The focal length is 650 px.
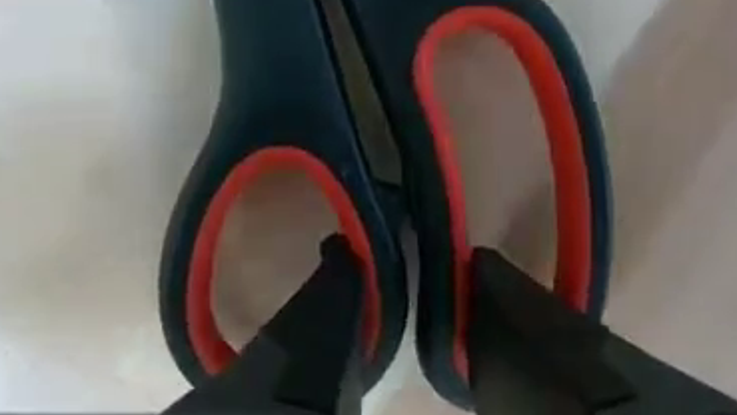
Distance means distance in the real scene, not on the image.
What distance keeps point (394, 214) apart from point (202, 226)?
29 millimetres

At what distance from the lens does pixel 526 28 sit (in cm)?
9.3

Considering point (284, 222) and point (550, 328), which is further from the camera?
point (284, 222)

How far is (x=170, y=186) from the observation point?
4.13 inches

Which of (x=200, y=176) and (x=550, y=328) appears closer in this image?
(x=550, y=328)

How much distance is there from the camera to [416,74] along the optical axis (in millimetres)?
91

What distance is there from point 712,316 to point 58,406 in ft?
0.405

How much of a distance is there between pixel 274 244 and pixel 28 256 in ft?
0.130

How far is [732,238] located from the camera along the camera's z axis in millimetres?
125

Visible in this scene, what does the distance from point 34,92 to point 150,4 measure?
0.022m

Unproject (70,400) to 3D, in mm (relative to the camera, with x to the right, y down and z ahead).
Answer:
(-51, 33, 113)

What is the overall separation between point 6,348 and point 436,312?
7.1cm

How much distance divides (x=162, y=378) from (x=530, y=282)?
6.6 centimetres

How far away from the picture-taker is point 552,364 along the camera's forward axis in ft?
0.224

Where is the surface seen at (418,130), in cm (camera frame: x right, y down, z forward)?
(0.7, -1.1, 9.3)

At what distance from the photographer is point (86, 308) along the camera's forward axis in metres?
0.109

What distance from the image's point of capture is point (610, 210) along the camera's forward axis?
10.3 centimetres

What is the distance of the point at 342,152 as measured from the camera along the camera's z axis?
0.093 m

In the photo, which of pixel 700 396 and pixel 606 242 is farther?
pixel 606 242

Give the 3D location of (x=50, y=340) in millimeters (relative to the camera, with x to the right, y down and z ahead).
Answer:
(-53, 22, 109)

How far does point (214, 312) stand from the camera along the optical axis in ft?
0.358
